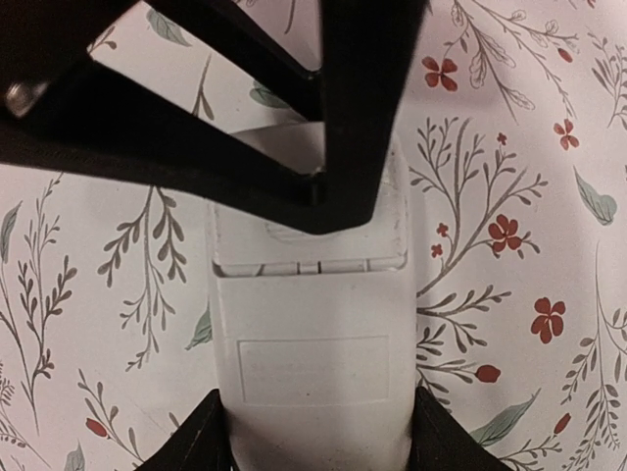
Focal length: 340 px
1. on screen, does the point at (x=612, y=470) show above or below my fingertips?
Below.
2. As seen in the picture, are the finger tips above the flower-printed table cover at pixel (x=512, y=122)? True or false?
False.
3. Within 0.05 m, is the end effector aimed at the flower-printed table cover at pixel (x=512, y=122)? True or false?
False.
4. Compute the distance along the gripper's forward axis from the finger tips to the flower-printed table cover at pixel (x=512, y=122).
0.042 m.
